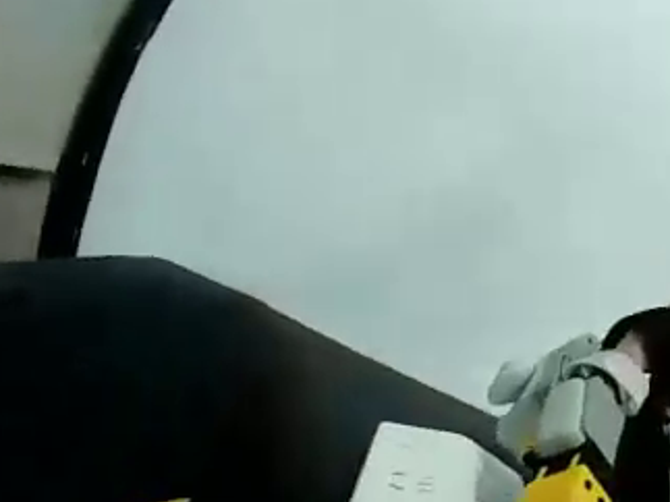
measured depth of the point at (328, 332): 48.6cm.
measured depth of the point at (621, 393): 14.8cm.
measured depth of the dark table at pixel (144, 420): 21.9cm.
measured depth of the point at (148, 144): 56.9cm.
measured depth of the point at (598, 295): 38.8cm.
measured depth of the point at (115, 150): 59.1cm.
